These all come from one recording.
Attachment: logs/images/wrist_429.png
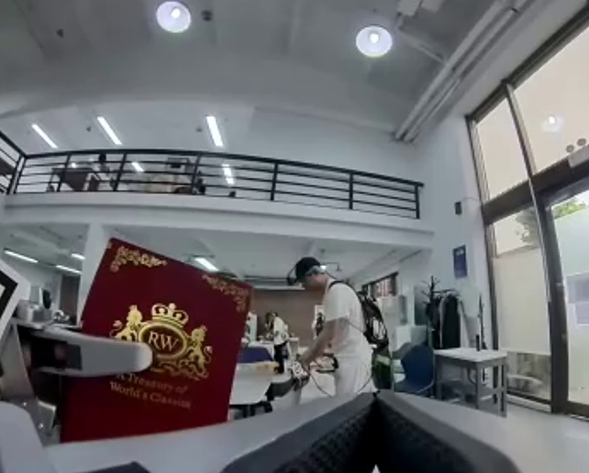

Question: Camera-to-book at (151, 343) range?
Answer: 0.24 m

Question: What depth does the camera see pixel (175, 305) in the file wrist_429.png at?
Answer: 0.27 m

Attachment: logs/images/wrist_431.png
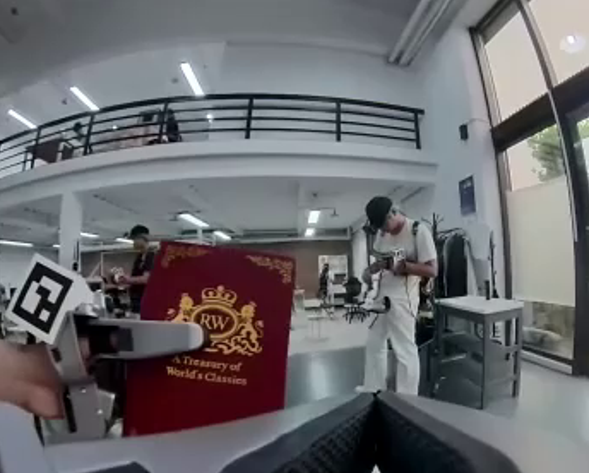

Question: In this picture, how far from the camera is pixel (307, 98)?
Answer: 3.70 m

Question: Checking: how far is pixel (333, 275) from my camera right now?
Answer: 6.09 m

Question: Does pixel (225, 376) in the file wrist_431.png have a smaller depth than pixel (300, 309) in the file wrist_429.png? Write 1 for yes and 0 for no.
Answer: 1

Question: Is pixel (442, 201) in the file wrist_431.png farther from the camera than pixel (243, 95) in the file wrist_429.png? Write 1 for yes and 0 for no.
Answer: 0

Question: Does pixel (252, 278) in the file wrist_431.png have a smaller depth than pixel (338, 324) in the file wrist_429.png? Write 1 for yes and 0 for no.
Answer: 1

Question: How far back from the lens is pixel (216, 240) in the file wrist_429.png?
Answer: 5.05 m

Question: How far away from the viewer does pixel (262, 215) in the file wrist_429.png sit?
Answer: 3.84 m

